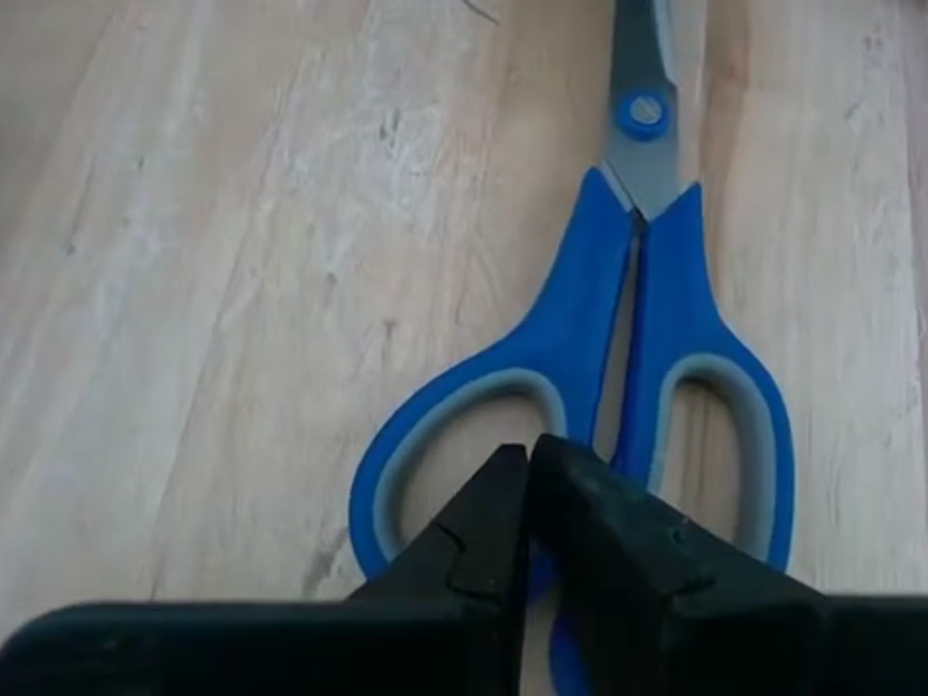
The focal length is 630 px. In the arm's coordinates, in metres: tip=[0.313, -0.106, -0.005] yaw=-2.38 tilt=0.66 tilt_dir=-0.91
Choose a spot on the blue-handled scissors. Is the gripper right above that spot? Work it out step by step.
Blue-handled scissors: pixel (598, 377)
Where the gripper would land: (524, 472)
Offset right in the image ~ 0.014 m
Offset up in the image ~ 0.017 m
Image right, in the arm's axes = (cos(yaw), sin(yaw)) = (cos(-2.38), sin(-2.38)) = (-0.724, -0.690)
Image up, in the arm's axes = (-sin(yaw), cos(yaw)) = (0.690, -0.724)
Move = offset right * image right + offset up * image up = 0.014 * (-0.724, -0.690) + 0.017 * (0.690, -0.724) = (0.002, -0.022) m
New position = tip + move = (0.313, -0.106) + (0.002, -0.022) = (0.315, -0.128) m
Distance to move = sqrt(0.002**2 + (-0.022)**2) = 0.022 m
Lined up (within 0.02 m)? 0.022 >= 0.02, so no
